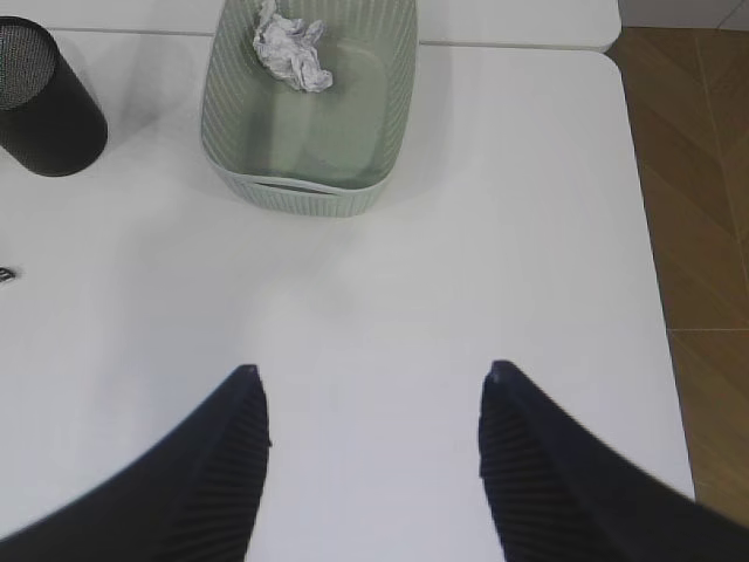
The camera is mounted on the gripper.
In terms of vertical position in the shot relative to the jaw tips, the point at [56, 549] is further down.
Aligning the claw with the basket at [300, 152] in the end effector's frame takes 5.7 centimetres to the left and 5.5 centimetres down.
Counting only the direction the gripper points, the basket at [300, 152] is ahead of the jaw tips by 41.4 centimetres.
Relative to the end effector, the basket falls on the left.
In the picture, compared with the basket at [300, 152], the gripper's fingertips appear lower.
